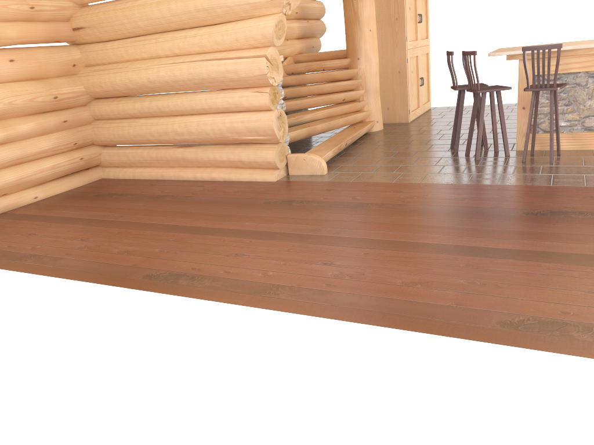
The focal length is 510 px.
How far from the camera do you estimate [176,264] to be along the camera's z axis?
14.0ft

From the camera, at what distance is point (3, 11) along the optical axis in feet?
20.9

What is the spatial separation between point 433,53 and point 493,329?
12236 mm

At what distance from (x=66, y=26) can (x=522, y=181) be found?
637 cm

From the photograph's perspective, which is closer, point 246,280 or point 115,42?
point 246,280

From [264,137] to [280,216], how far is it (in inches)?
64.6

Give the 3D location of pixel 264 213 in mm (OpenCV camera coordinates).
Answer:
(-333, -93, 5329)

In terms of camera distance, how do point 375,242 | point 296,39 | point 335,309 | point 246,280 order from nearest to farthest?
point 335,309 < point 246,280 < point 375,242 < point 296,39

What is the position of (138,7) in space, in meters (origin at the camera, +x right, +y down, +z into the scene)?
(-2.05, -2.79, 6.68)

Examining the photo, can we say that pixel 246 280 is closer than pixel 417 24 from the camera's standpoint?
Yes

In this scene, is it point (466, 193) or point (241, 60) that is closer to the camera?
point (466, 193)

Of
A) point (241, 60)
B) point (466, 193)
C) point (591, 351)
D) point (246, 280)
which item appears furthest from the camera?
point (241, 60)

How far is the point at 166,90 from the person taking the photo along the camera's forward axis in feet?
22.6

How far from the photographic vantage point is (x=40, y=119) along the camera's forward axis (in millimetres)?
6947

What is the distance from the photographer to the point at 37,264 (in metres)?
4.62

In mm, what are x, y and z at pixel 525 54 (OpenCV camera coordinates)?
(2545, -1872, 5734)

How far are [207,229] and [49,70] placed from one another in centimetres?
389

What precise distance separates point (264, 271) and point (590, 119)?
4.81 meters

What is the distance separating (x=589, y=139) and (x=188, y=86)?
508 centimetres

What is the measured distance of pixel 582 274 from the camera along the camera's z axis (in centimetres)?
334

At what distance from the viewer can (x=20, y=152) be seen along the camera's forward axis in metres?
6.72

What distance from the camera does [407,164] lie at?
6673 millimetres

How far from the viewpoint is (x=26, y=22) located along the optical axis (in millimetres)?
6742
